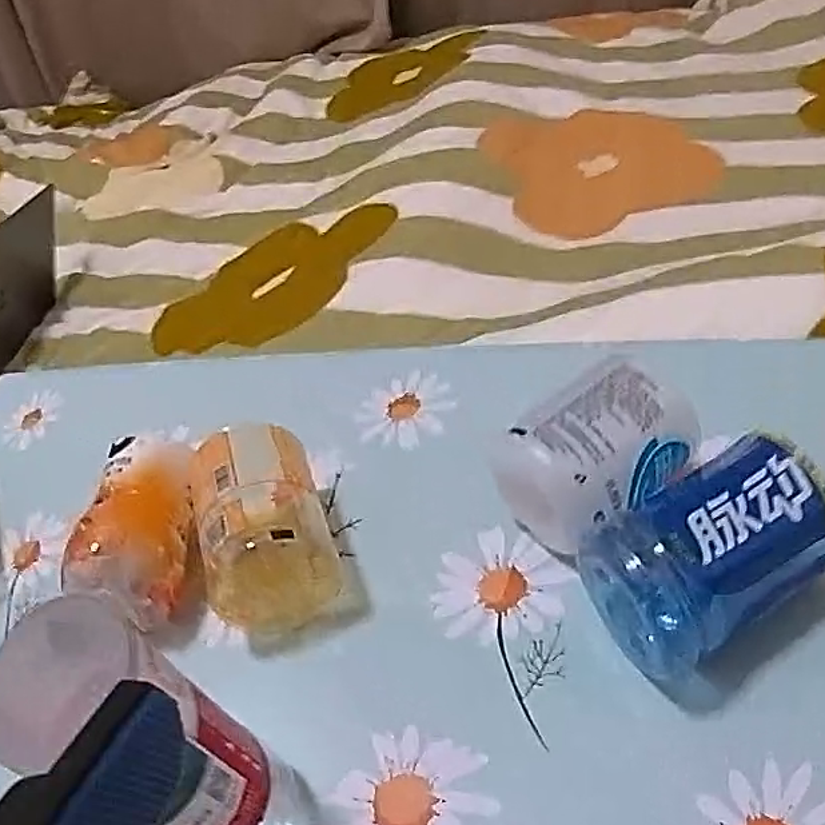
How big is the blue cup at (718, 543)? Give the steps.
Physical span ≈ 9.6 cm
Endpoints: (609, 629), (811, 471)
Apparent span = √((811 − 609)² + (629 − 471)²) = 256 px
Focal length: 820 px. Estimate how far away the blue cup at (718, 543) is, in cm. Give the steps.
Distance = focal length × physical span ÷ apparent span = 820 × 9.6 ÷ 256 = 30.8 cm
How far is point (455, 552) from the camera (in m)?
0.37
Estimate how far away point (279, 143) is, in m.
1.17
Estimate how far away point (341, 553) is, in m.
0.38
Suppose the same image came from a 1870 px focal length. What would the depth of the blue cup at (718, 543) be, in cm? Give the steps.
Distance = focal length × physical span ÷ apparent span = 1870 × 9.6 ÷ 256 = 70.1 cm
